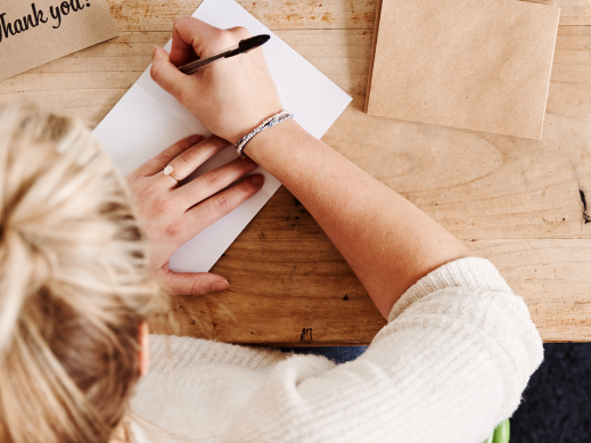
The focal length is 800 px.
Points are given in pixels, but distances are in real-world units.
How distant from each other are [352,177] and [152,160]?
22 centimetres

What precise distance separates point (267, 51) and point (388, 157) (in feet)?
0.56

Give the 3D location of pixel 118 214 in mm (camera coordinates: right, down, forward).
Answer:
(-117, -5, 565)

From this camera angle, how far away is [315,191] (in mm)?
799

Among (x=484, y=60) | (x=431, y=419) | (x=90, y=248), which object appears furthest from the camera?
(x=484, y=60)

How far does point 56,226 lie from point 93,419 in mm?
130

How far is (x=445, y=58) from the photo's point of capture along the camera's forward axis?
812 millimetres

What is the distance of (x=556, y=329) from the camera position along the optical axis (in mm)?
796

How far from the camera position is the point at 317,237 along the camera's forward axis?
842 millimetres

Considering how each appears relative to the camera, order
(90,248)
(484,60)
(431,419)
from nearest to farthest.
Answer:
(90,248), (431,419), (484,60)

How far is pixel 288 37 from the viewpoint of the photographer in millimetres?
849

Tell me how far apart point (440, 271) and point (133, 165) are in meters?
0.36

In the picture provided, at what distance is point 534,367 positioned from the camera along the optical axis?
74 centimetres

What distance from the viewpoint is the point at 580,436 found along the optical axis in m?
1.40

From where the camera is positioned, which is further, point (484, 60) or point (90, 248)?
point (484, 60)

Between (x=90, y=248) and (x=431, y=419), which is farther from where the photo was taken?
(x=431, y=419)

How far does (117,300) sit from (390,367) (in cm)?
25

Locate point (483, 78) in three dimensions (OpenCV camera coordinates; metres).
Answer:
(0.20, -0.15, 0.80)

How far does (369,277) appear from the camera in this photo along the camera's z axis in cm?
79

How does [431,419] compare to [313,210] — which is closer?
[431,419]

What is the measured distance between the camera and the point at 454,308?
72 cm

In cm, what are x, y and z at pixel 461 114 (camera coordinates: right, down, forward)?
(17, -11, 81)

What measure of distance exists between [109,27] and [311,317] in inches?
14.7
